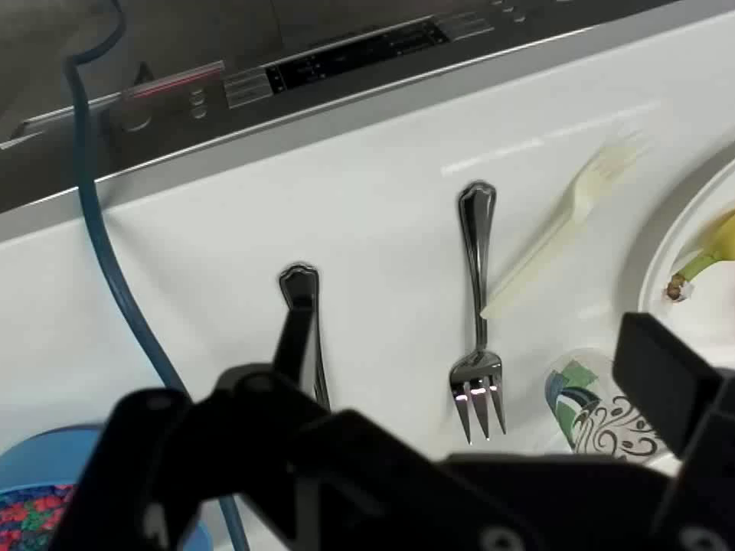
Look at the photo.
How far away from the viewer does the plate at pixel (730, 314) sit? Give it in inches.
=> 18.1 in
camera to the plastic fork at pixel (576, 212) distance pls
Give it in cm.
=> 36.1 cm
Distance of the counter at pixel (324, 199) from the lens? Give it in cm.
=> 32.2 cm
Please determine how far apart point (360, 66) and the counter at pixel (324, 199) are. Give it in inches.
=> 3.9 in
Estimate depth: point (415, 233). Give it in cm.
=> 35.1 cm
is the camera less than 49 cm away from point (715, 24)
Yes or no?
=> yes
